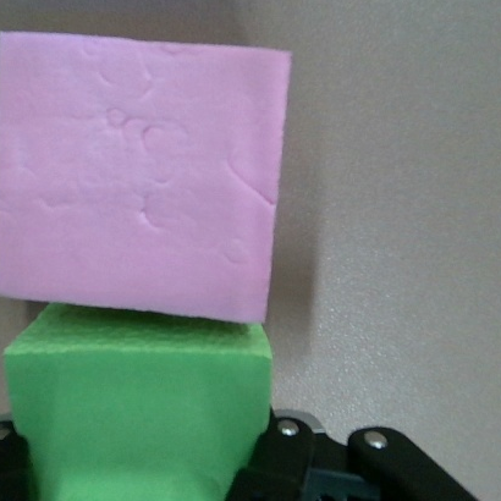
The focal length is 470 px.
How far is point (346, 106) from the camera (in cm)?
15.2
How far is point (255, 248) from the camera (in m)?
0.101
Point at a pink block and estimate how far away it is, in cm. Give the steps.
Position in the image: (139, 149)
Endpoints: (120, 306), (145, 41)
Apparent size = sqrt((145 - 120)**2 + (306 - 41)**2) = 266 px
True size ~ 5.7 cm
Depth = focal length * true size / apparent size = 470 * 5.7 / 266 = 10.1 cm
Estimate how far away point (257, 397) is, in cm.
10.6
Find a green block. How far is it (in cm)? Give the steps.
Position in the image: (137, 406)
Endpoints: (11, 402), (269, 402)
Apparent size = 269 - 11 = 258 px
True size ~ 5.8 cm
Depth = focal length * true size / apparent size = 470 * 5.8 / 258 = 10.6 cm
